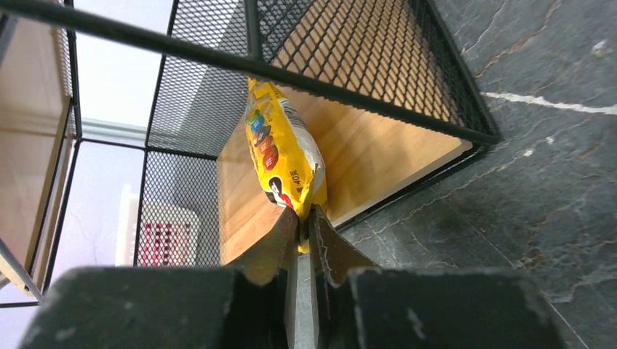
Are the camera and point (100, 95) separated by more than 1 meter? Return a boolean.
False

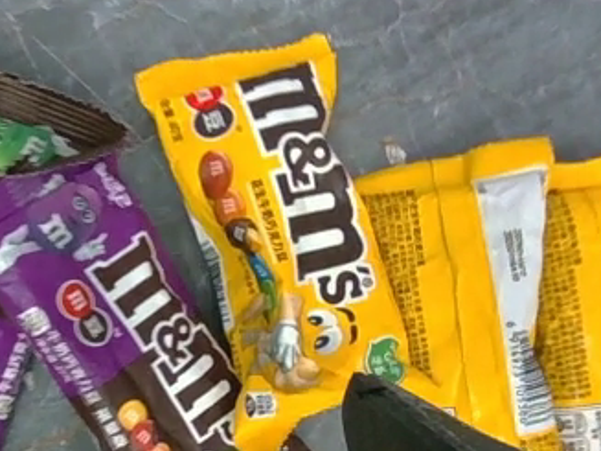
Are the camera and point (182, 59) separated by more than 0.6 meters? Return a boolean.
False

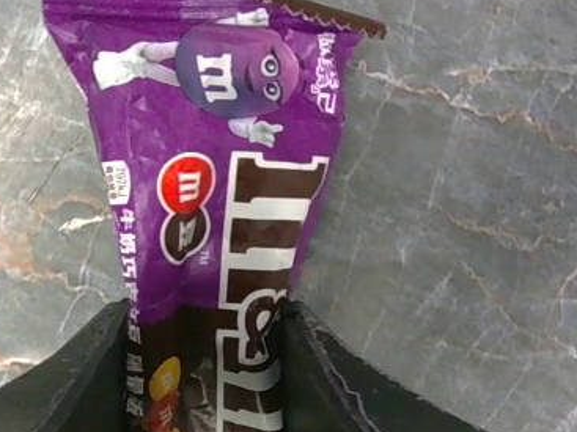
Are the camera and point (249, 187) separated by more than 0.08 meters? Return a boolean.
True

